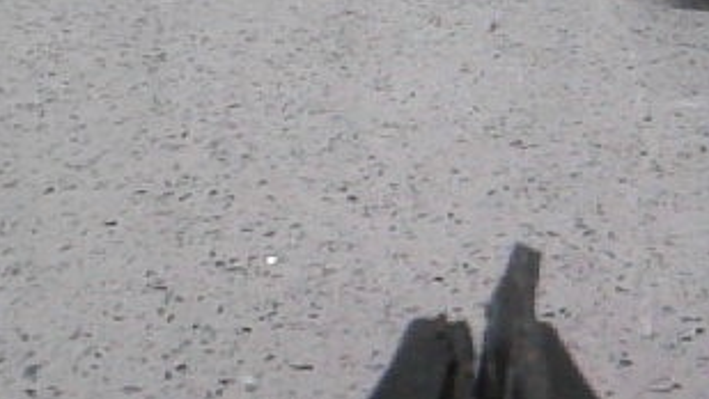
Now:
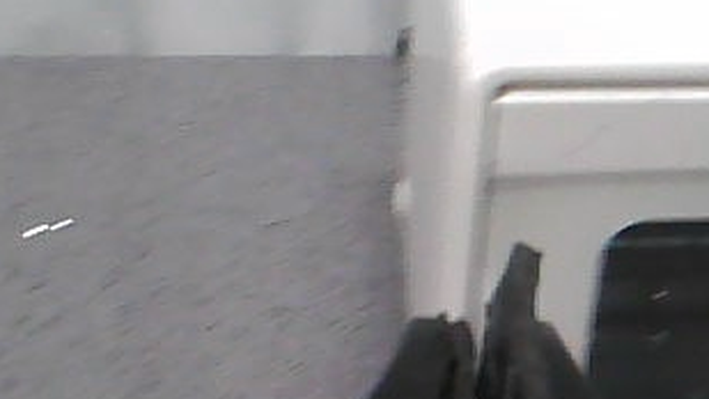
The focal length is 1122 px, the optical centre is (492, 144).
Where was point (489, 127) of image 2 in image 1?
out of view
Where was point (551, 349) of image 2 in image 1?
on the gripper
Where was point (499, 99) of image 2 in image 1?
out of view
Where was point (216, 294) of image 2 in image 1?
out of view
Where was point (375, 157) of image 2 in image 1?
out of view
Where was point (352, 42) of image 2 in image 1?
out of view
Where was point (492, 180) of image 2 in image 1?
out of view
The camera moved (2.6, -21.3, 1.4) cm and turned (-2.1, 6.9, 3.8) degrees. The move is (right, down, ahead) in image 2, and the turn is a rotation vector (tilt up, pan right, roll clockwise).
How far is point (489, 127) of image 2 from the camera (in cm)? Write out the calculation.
Match in image 1: out of view, so can't triangulate
Depth ≈ 27.1 cm
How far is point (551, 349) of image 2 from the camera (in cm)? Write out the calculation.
Match in image 1: it moves with the camera, so can't triangulate
Depth ≈ 10.9 cm
